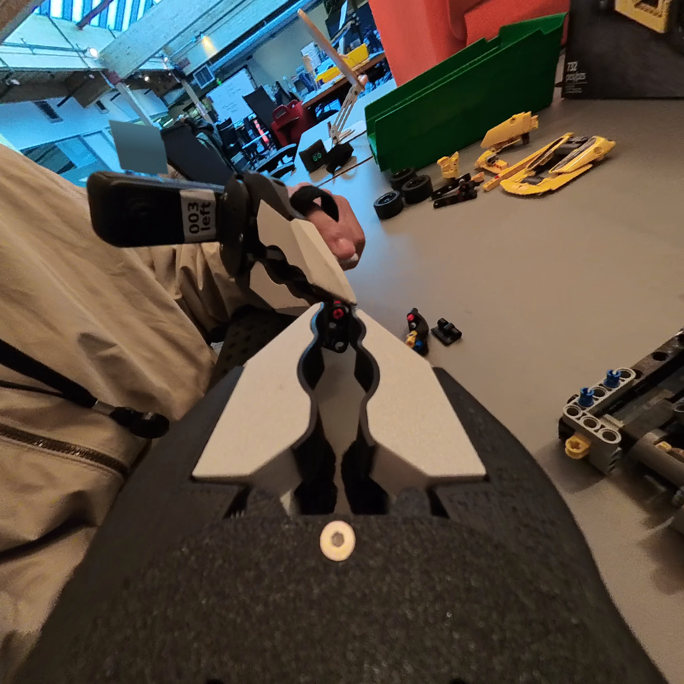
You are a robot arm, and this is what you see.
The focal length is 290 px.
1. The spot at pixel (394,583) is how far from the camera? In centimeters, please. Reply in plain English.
The estimated depth of the spot at pixel (394,583) from the camera is 4.5 cm.
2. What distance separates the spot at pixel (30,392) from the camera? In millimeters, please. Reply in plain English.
The spot at pixel (30,392) sits 228 mm from the camera.
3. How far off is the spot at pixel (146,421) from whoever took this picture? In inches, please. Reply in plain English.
The spot at pixel (146,421) appears at a camera distance of 10.4 in.
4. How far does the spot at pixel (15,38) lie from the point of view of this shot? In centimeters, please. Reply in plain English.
From where the picture was taken, the spot at pixel (15,38) is about 396.0 cm away.
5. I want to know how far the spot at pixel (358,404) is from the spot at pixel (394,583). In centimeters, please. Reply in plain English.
The segment joining the spot at pixel (358,404) and the spot at pixel (394,583) has a length of 19.5 cm.
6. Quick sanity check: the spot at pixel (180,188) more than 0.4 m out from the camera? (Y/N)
N
